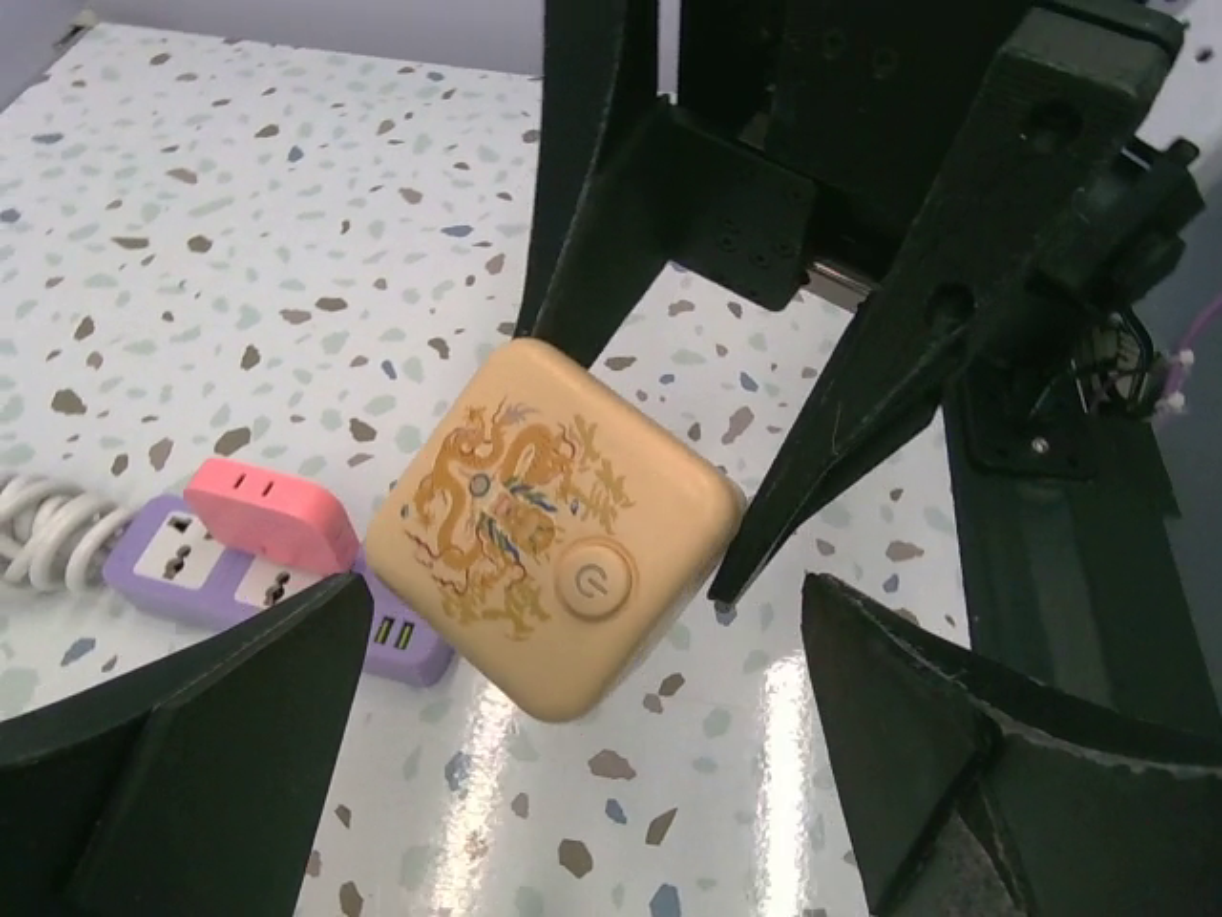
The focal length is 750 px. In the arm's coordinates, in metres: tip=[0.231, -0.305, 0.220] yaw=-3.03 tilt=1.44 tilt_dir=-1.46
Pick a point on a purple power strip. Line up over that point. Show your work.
Purple power strip: pixel (167, 568)
Spot straight below the gripper: (582, 587)
Gap right in the picture ~ -0.197 m
Gap up in the picture ~ 0.088 m
Picture right, in the arm's axes = (cos(yaw), sin(yaw)) = (cos(-3.03), sin(-3.03)) = (-0.994, -0.111)
Picture up, in the arm's axes = (-sin(yaw), cos(yaw)) = (0.111, -0.994)
Move = gap right * picture right + gap up * picture up = -0.197 * (-0.994, -0.111) + 0.088 * (0.111, -0.994) = (0.206, -0.066) m
New position = tip + move = (0.231, -0.305) + (0.206, -0.066) = (0.437, -0.371) m
Length of the move = sqrt(0.206**2 + (-0.066)**2) = 0.216 m
Already lined up (within 0.02 m)? 0.216 >= 0.02, so no
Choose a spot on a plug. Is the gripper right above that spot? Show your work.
Plug: pixel (277, 516)
Spot straight below the gripper: (582, 587)
Gap right in the picture ~ -0.128 m
Gap up in the picture ~ 0.086 m
Picture right, in the arm's axes = (cos(yaw), sin(yaw)) = (cos(-3.03), sin(-3.03)) = (-0.994, -0.111)
Picture up, in the arm's axes = (-sin(yaw), cos(yaw)) = (0.111, -0.994)
Move = gap right * picture right + gap up * picture up = -0.128 * (-0.994, -0.111) + 0.086 * (0.111, -0.994) = (0.137, -0.071) m
New position = tip + move = (0.231, -0.305) + (0.137, -0.071) = (0.368, -0.376) m
Length of the move = sqrt(0.137**2 + (-0.071)**2) = 0.154 m
Lined up (within 0.02 m)? 0.154 >= 0.02, so no
